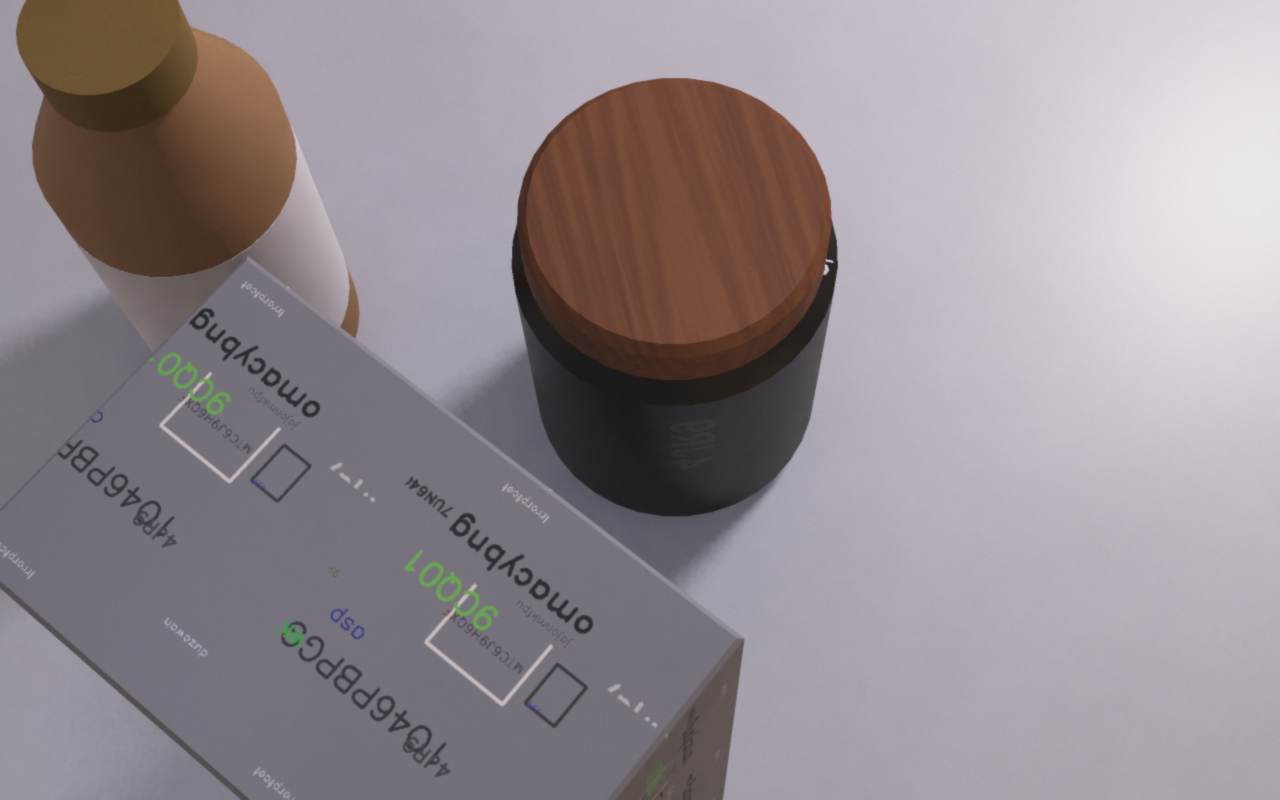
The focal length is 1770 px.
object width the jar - 6 centimeters
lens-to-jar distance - 34 centimeters
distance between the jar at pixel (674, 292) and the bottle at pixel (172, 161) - 10 centimeters
